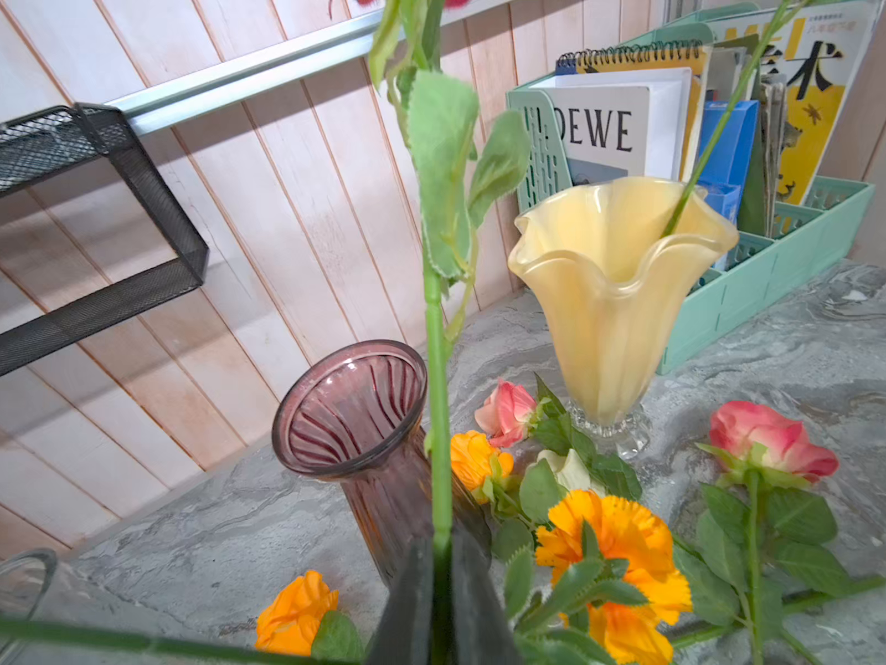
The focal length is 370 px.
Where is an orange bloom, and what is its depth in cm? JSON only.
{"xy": [290, 622], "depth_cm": 29.4}
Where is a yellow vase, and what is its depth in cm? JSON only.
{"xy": [603, 310], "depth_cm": 23.6}
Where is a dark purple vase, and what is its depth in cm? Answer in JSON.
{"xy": [349, 435], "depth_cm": 24.0}
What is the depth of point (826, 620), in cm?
25.5
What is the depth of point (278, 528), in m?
0.418
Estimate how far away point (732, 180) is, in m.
0.380
